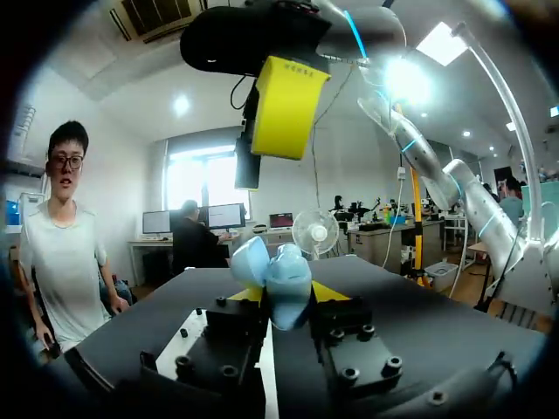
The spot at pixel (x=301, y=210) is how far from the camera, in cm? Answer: From the viewpoint of this photo, the spot at pixel (x=301, y=210) is 281.4 cm away.
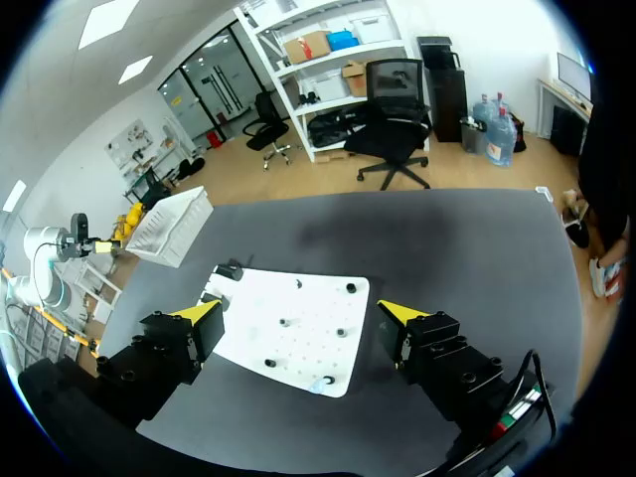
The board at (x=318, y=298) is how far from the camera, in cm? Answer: From the viewpoint of this photo, the board at (x=318, y=298) is 27.6 cm away.
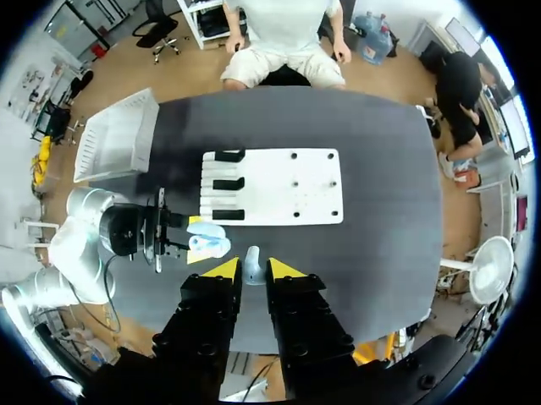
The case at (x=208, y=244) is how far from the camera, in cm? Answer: From the viewpoint of this photo, the case at (x=208, y=244) is 20.4 cm away.
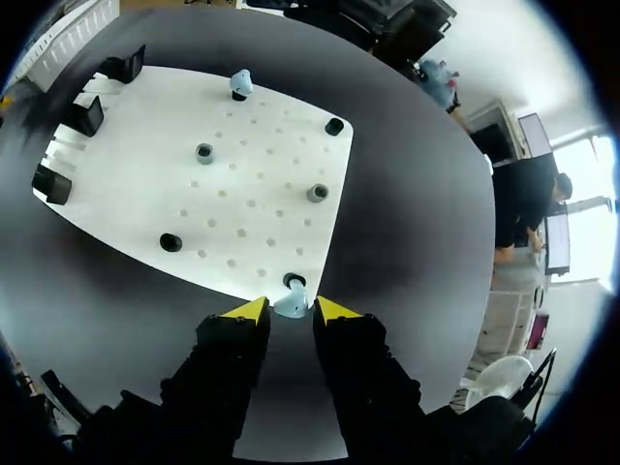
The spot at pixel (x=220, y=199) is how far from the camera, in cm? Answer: From the viewpoint of this photo, the spot at pixel (x=220, y=199) is 12.4 cm away.
